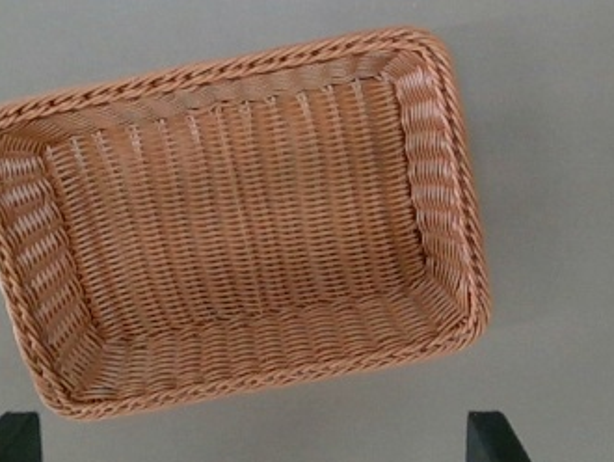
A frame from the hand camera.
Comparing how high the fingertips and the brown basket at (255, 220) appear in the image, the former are lower.
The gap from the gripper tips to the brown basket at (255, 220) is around 406 mm.
